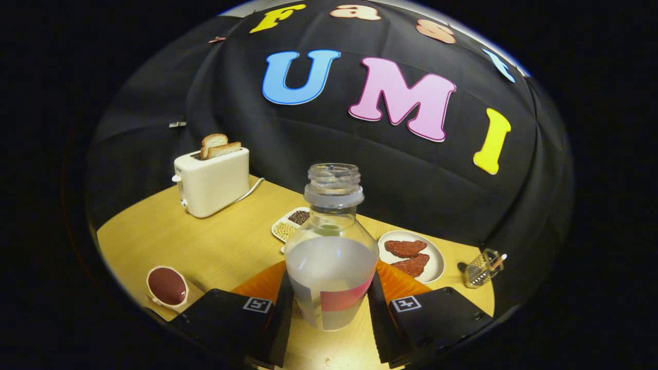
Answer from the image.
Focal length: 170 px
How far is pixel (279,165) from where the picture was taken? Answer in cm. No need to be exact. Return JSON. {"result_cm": 64}
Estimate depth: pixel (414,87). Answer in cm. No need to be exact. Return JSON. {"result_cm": 40}
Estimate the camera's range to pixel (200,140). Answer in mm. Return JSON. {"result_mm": 691}
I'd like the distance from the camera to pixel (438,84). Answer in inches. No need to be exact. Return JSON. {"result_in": 14}
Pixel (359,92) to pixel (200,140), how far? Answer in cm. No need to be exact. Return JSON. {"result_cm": 87}
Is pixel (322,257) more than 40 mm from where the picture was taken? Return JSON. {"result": true}
